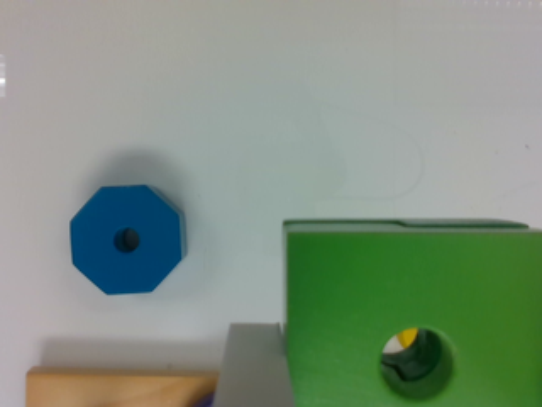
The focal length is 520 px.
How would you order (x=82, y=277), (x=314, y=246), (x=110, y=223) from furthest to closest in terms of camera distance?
(x=82, y=277) > (x=110, y=223) > (x=314, y=246)

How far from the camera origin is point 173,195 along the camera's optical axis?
1.197ft

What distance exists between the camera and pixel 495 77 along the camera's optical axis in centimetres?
36.9

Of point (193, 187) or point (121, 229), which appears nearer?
point (121, 229)

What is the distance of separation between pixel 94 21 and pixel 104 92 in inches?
1.93

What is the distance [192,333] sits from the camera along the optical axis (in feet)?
1.204

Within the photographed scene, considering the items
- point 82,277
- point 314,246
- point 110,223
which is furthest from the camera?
point 82,277

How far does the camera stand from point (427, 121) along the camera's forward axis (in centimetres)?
36.8

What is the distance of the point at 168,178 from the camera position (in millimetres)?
364

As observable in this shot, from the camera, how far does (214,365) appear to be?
368mm

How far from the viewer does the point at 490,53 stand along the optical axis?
14.52 inches

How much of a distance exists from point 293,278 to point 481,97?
329 millimetres

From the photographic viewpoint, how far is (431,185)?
36.9 cm

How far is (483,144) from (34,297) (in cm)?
33.2

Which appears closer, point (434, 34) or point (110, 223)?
point (110, 223)

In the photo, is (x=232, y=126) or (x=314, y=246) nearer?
(x=314, y=246)

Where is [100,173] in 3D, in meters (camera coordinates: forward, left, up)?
(0.363, 0.119, 0.020)

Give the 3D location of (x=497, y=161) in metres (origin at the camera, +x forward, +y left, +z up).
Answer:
(0.370, -0.159, 0.029)

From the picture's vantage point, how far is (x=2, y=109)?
0.361 meters

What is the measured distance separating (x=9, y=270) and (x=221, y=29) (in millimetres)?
222

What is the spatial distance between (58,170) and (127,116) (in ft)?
0.200

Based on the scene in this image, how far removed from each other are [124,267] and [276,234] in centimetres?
10.5

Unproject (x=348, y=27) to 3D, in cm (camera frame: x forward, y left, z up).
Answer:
(36.6, -5.3, 12.2)
